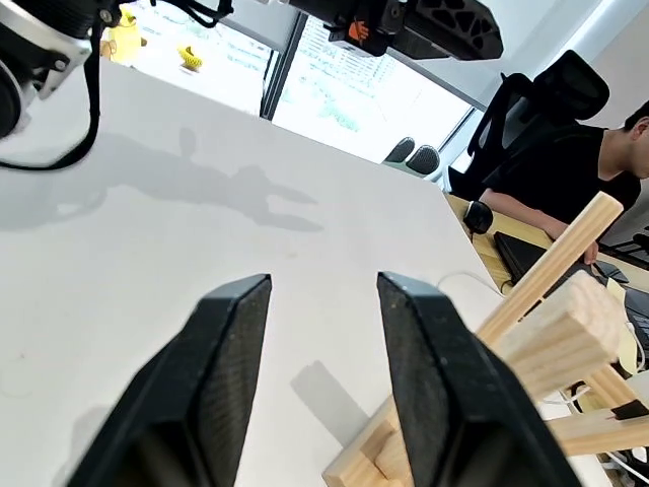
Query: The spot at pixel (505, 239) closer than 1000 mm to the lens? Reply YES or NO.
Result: YES
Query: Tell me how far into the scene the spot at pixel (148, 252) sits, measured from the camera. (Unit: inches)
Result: Roughly 12.1 in.
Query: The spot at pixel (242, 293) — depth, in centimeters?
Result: The depth is 7.8 cm.
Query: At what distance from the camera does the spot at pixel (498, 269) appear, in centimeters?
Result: 61.4 cm.
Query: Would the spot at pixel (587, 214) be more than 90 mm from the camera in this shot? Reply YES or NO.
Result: YES
